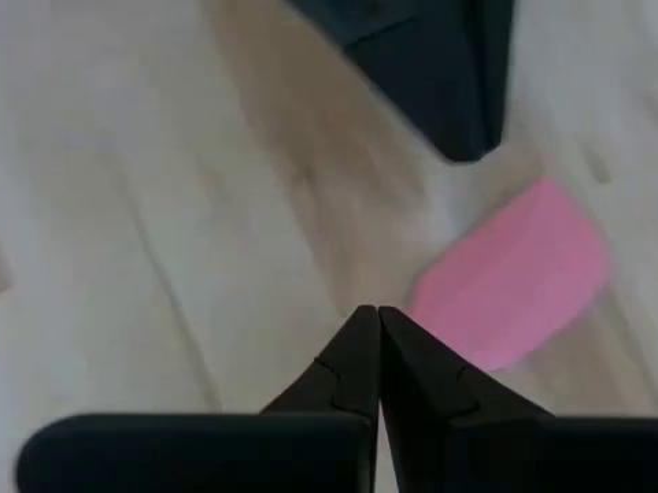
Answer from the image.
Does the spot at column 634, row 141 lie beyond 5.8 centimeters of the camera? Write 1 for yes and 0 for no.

1

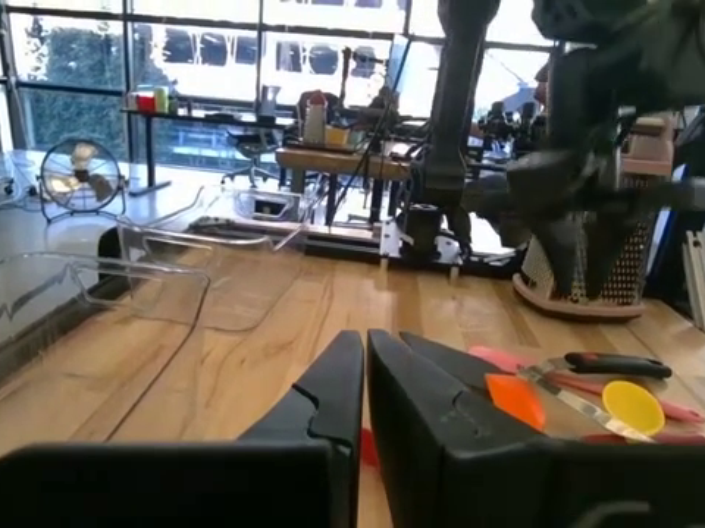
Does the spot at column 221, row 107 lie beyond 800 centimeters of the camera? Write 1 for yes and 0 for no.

0

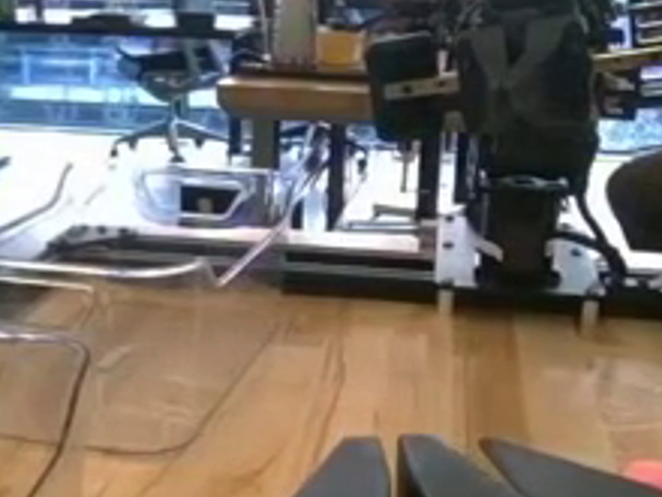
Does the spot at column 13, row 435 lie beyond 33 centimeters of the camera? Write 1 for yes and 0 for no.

1

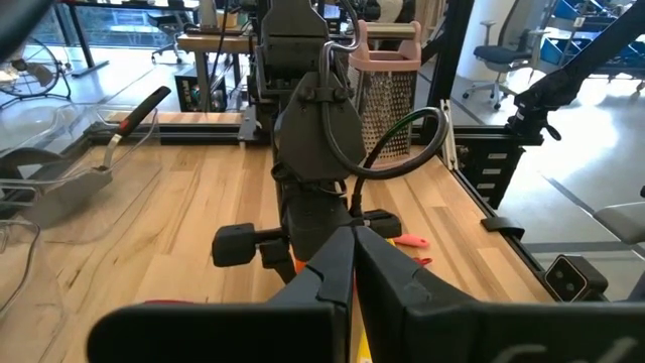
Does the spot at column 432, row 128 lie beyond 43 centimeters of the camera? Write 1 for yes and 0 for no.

1

